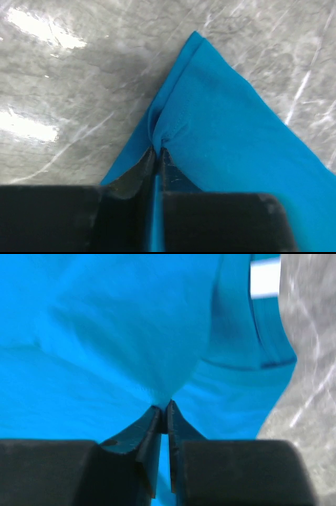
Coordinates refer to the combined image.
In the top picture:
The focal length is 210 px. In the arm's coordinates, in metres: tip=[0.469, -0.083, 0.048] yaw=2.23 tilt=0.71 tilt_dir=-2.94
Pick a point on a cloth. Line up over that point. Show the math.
Cloth: at (225, 121)
Spot straight below the gripper: (150, 142)
Gap right in the picture ≈ 0.070 m
Gap up in the picture ≈ 0.013 m
Picture right, in the arm's axes = (cos(yaw), sin(yaw)) = (cos(2.23), sin(2.23)) = (-0.612, 0.790)
Picture up, in the arm's axes = (-sin(yaw), cos(yaw)) = (-0.790, -0.612)
Move = gap right × picture right + gap up × picture up = 0.070 × (-0.612, 0.790) + 0.013 × (-0.790, -0.612) = (-0.053, 0.047) m
New position = tip + move = (0.469, -0.083) + (-0.053, 0.047) = (0.416, -0.036) m
Distance to move = √((-0.053)² + 0.047²) = 0.071 m
Lined up before moving (within 0.02 m)? 0.071 ≥ 0.02, so no
